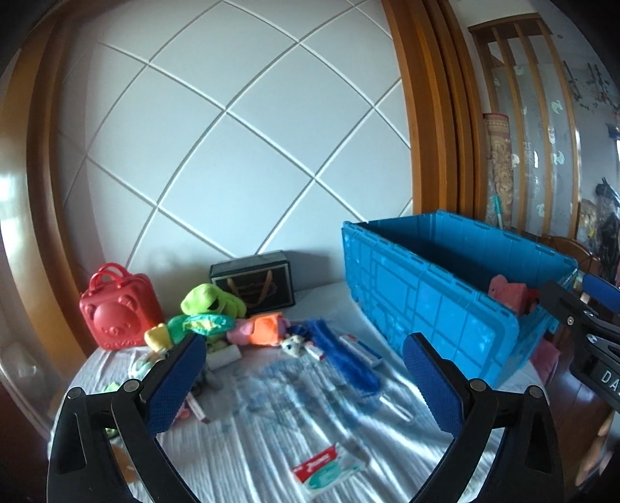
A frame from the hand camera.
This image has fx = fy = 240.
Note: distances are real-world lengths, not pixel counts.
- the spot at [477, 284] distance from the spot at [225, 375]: 31.6 in
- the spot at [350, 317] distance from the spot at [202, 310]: 18.2 in
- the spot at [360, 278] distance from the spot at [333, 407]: 13.4 in
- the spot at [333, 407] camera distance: 17.9 in
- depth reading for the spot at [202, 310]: 24.1 in
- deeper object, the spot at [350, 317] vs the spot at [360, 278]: the spot at [350, 317]
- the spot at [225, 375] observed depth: 22.2 in
